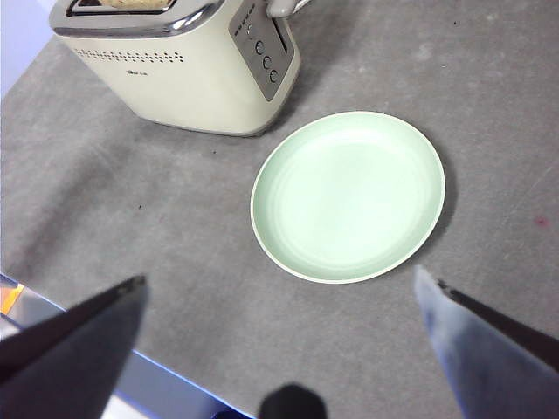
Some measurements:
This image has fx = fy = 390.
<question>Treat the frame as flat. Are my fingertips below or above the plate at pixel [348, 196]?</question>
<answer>Below.</answer>
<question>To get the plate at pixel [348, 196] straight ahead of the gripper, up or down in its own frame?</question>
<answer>Down.</answer>
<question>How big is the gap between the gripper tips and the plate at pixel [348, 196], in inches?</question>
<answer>11.4 in.</answer>
